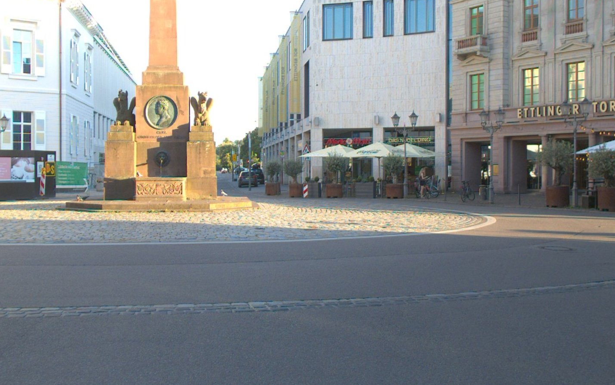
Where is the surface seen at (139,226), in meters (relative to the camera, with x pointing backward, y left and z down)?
(-16.29, 3.96, 0.78)

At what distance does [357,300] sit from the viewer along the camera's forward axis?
26.9 ft

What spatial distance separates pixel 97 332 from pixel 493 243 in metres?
9.74

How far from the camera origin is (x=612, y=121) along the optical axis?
3679 centimetres

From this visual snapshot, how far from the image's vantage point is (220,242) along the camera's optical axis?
13.5 metres

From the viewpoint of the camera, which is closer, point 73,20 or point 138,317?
point 138,317

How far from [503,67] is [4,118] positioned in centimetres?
3218

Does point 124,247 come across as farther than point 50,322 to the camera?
Yes

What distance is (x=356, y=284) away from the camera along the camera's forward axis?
363 inches

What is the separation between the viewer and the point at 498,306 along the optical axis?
795cm

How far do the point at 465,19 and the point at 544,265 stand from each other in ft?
118

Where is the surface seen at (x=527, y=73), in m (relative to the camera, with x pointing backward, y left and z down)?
(-42.57, -13.34, -6.90)

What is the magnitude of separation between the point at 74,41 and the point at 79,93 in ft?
13.3

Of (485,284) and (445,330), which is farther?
(485,284)

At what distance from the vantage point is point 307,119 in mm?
50102

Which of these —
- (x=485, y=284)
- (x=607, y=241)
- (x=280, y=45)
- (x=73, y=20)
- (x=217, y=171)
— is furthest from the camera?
(x=280, y=45)

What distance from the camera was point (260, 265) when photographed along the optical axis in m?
10.6

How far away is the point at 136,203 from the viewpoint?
68.2ft

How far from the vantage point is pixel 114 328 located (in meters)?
6.59

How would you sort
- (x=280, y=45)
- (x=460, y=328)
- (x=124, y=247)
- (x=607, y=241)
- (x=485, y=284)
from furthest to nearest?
(x=280, y=45) > (x=607, y=241) > (x=124, y=247) > (x=485, y=284) > (x=460, y=328)

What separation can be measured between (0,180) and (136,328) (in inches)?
1263

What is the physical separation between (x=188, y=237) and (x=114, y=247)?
75.6 inches

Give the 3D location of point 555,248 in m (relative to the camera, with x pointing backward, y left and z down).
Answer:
(-13.65, -4.76, 1.03)
